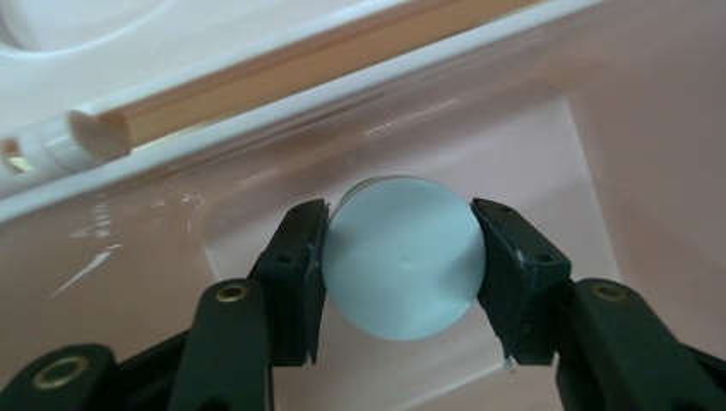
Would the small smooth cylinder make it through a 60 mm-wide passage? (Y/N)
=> Y.
